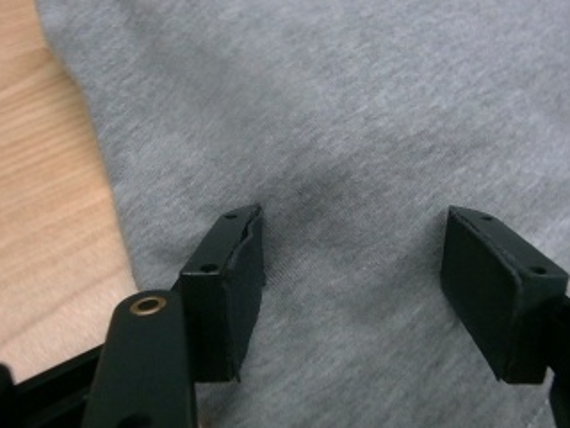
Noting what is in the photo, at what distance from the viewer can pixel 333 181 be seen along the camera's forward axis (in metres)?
0.10

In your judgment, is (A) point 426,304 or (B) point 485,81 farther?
(B) point 485,81

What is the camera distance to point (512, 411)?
81 millimetres

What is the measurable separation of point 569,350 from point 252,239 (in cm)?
6.2

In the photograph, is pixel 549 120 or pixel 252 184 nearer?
pixel 252 184

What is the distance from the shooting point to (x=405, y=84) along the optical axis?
11.1cm

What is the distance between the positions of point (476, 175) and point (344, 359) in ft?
0.18

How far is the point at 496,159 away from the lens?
0.330 ft

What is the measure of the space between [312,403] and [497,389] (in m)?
0.04

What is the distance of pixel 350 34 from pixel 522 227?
6.8 centimetres

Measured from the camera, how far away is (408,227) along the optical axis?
92mm

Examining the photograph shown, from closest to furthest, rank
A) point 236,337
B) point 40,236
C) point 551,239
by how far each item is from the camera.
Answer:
point 236,337
point 551,239
point 40,236

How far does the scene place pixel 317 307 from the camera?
91 millimetres

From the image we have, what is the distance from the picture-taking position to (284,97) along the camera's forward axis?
0.369 feet

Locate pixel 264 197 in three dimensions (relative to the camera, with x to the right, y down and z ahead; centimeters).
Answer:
(-0.5, -0.4, 9.7)

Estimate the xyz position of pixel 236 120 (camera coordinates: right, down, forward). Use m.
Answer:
(-0.013, -0.025, 0.104)

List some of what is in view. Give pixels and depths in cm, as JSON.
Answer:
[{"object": "table", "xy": [9, 179], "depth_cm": 12.6}, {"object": "grey fabric", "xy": [366, 116], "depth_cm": 10.8}]

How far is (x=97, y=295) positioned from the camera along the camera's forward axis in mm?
109
